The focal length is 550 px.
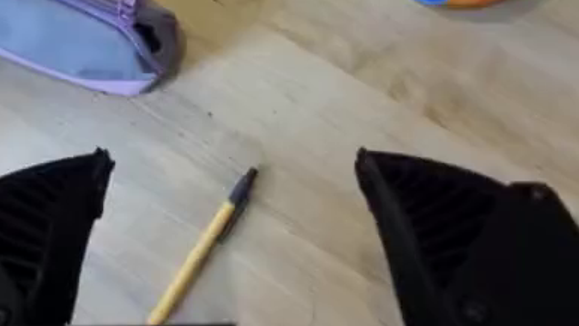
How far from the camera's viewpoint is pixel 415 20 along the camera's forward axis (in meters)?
0.485

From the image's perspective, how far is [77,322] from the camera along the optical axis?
0.403m

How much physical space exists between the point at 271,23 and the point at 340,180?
0.151 meters

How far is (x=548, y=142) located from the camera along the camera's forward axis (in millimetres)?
463

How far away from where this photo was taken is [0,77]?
17.60 inches

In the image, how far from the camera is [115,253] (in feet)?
1.364

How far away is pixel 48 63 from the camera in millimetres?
417

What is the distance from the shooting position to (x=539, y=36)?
488mm

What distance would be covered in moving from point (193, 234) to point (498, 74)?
0.286 metres

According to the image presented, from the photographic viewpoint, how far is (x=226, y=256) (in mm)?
422

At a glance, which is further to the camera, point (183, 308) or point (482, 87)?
point (482, 87)

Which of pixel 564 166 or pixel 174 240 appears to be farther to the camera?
pixel 564 166

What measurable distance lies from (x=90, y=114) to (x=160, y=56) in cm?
8.3

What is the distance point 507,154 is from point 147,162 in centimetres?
28.9

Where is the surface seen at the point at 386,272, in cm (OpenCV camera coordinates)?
(7.1, 8.2, 42.7)

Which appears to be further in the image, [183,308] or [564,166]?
[564,166]

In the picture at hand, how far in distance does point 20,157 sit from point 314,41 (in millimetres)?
267

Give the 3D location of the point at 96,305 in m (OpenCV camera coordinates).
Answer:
(-0.145, 0.107, 0.405)

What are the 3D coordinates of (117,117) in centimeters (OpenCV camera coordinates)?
(-14.4, -3.8, 44.4)

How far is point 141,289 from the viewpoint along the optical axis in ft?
1.348

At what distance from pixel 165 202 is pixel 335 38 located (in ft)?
0.664
